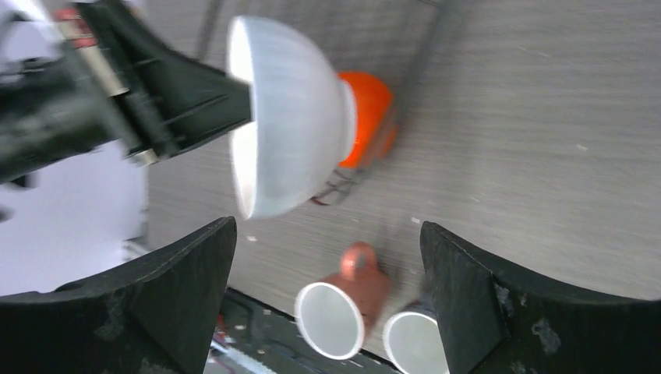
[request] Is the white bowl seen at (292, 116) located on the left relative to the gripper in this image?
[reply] yes
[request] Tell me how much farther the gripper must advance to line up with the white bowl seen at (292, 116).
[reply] 0.056 meters
